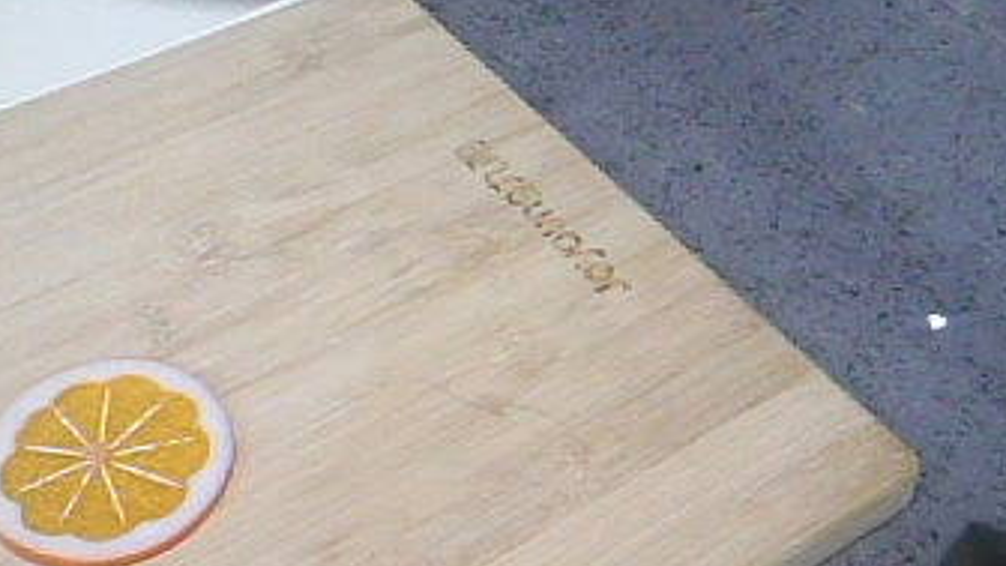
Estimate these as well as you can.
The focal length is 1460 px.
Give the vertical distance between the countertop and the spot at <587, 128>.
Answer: 0 millimetres.
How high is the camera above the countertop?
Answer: 286 millimetres.
